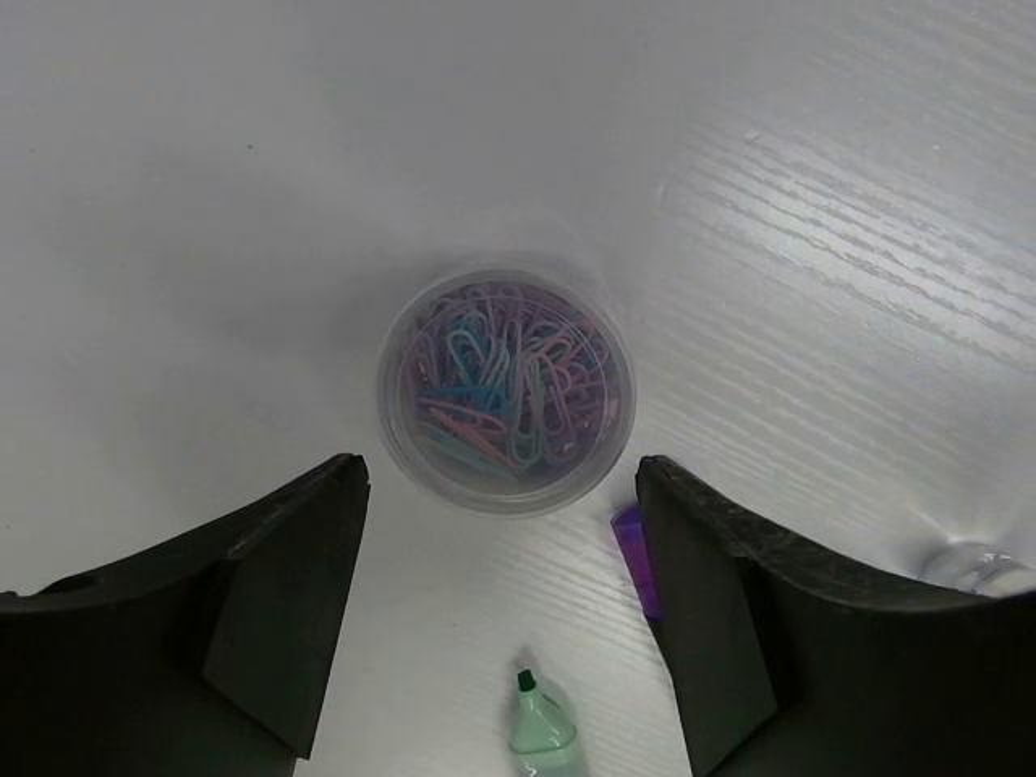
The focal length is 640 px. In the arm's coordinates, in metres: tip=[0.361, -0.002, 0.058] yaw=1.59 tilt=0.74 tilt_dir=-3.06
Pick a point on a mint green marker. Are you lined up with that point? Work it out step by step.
Mint green marker: pixel (544, 737)
Spot straight below the gripper: (504, 450)
Offset right in the image ~ 0.009 m
Offset up in the image ~ -0.100 m
Image right, in the arm's axes = (cos(yaw), sin(yaw)) = (cos(1.59), sin(1.59)) = (-0.019, 1.000)
Image up, in the arm's axes = (-sin(yaw), cos(yaw)) = (-1.000, -0.019)
Move = offset right * image right + offset up * image up = 0.009 * (-0.019, 1.000) + (-0.100) * (-1.000, -0.019) = (0.100, 0.011) m
New position = tip + move = (0.361, -0.002) + (0.100, 0.011) = (0.461, 0.009) m
Distance to move = sqrt(0.100**2 + 0.011**2) = 0.101 m
Lined up (within 0.02 m)? 0.101 >= 0.02, so no
